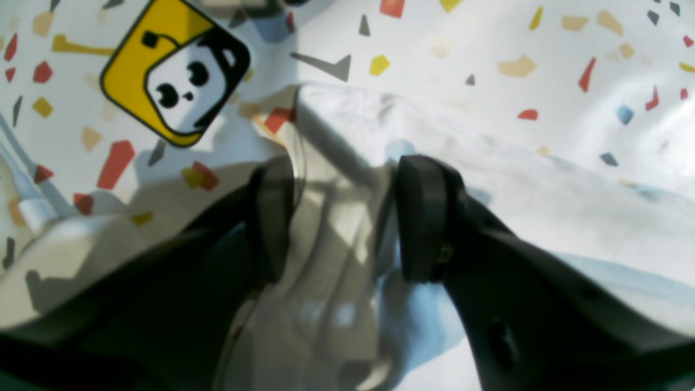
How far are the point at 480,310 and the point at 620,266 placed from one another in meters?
0.083

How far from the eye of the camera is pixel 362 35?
0.379 feet

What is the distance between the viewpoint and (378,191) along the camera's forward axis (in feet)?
0.347

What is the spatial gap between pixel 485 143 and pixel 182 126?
12.0 centimetres

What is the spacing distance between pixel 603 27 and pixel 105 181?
8.24 inches

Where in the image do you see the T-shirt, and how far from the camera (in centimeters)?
(543,207), 11.3 centimeters

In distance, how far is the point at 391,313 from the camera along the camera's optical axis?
10.8cm

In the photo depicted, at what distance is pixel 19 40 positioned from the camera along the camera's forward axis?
0.372 ft

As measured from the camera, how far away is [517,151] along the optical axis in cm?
11.7

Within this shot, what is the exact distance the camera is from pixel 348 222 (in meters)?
0.107

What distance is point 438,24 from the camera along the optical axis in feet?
0.381

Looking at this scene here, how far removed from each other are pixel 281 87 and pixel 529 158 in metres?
0.102

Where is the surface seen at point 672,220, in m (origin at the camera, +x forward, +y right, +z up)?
(0.115, 0.127, -0.009)

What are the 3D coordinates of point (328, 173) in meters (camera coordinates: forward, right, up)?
(0.108, -0.009, 0.009)

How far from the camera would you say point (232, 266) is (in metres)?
0.079
